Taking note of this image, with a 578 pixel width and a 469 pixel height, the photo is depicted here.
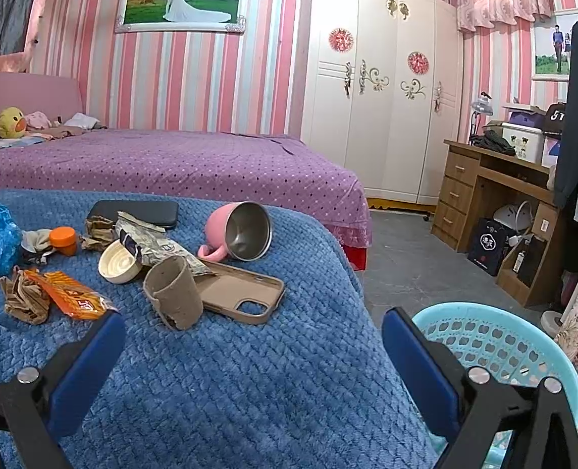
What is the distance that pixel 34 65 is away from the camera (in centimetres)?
165.4

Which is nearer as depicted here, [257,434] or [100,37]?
[257,434]

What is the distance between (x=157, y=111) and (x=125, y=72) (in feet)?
1.812

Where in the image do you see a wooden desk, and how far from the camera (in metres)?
(499,190), 1.796 metres

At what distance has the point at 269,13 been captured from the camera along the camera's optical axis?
8.146ft

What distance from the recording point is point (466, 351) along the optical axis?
367mm

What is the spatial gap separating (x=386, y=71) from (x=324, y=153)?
92.9 cm

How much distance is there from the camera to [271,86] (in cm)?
278.4

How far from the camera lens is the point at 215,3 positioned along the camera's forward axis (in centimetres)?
234.4

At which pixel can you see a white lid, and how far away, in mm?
[120, 262], 320 mm

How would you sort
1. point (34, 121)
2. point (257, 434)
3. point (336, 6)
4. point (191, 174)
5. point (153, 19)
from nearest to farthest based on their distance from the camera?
1. point (257, 434)
2. point (191, 174)
3. point (34, 121)
4. point (336, 6)
5. point (153, 19)

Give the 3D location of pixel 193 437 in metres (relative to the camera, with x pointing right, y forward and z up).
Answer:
(-0.059, 0.167, -0.136)

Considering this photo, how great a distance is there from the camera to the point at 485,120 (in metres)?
2.172

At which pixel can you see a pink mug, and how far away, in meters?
(239, 233), 0.448 meters

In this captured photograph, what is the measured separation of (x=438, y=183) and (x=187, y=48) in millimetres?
2748

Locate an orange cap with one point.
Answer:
[63, 241]

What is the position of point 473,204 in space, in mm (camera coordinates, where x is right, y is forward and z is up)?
(1267, 1853, 182)

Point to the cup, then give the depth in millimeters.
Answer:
(174, 291), 244 millimeters

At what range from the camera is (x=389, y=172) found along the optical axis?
2.643m

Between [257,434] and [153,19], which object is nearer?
[257,434]

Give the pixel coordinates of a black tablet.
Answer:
(138,213)

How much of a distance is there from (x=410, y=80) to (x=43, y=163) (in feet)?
9.002

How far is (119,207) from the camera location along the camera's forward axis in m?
0.469
